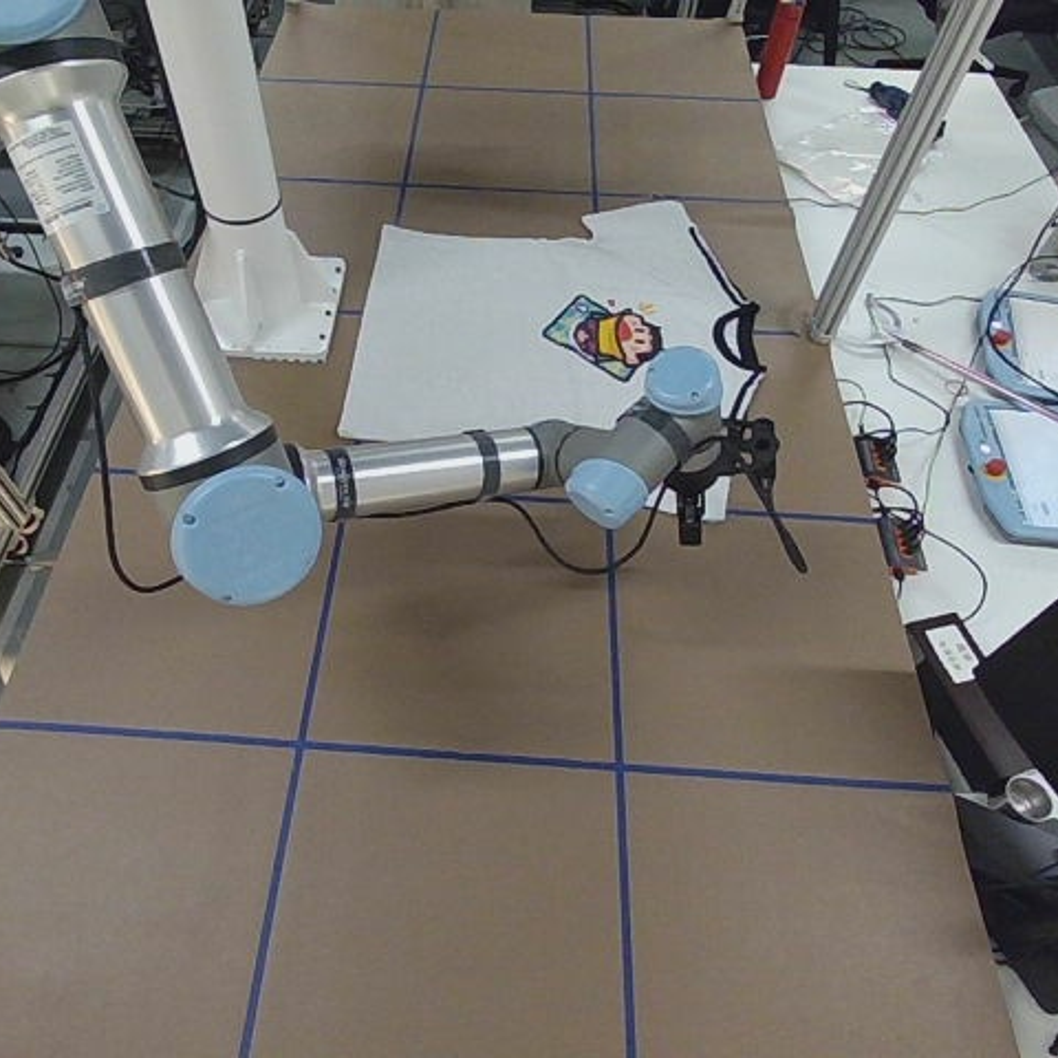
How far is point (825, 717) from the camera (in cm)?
104.4
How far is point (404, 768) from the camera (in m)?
1.006
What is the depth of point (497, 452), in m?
0.891
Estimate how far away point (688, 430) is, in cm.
82.2
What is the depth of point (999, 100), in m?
2.117
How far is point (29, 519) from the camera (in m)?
2.175
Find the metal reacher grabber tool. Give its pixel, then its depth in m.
(884, 322), 1.621 m
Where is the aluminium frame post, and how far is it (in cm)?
(951, 45), 102.8 cm
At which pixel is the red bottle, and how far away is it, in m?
(781, 36), 2.002 m
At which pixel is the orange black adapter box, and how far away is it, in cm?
(876, 452), 138.4 cm
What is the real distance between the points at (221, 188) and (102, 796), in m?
0.870
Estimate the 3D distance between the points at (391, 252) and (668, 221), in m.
0.562
